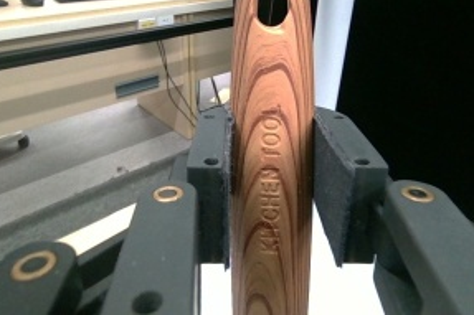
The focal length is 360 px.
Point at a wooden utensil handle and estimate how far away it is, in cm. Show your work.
Position in the image: (273, 51)
Opposite edges: (235, 118), (311, 118)
Size in the image = 311 - 235 = 76 px
Actual size ≈ 2.0 cm
Distance = focal length * actual size / size in the image = 360 * 2.0 / 76 = 9.5 cm
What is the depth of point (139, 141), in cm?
191.5
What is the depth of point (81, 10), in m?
1.356
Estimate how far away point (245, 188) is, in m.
0.099
